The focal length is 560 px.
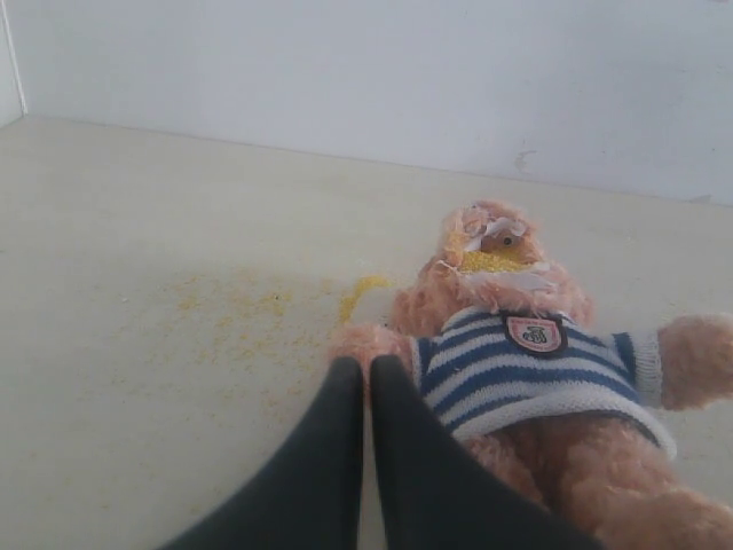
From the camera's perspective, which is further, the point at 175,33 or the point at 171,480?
the point at 175,33

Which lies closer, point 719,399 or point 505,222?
point 719,399

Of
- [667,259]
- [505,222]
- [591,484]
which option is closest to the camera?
[591,484]

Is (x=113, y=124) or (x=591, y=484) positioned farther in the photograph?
(x=113, y=124)

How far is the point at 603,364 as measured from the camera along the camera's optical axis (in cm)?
28.3

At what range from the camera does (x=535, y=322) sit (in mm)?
303

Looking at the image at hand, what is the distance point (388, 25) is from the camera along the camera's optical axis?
1.923 feet

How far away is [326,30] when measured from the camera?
595 millimetres

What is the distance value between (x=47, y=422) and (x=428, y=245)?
33.2 cm

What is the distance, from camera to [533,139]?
644 mm

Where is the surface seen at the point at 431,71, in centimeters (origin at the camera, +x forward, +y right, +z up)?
(61.0, 7.2, 19.2)

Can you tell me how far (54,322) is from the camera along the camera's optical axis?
15.23 inches

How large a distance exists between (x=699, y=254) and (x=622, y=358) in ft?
1.10

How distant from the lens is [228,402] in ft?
1.13

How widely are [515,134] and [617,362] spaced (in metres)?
0.40

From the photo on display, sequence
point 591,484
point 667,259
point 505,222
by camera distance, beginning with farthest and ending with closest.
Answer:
point 667,259 > point 505,222 > point 591,484

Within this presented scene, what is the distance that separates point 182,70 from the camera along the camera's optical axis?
0.64 m

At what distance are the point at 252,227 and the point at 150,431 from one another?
0.773 feet

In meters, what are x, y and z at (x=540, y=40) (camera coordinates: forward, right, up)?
(0.581, 0.180, 0.214)

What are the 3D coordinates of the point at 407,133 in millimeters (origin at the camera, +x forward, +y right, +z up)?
(654, 50, 135)

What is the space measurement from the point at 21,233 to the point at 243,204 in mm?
187

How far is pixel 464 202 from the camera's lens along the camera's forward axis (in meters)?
0.61

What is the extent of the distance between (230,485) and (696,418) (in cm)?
30.2
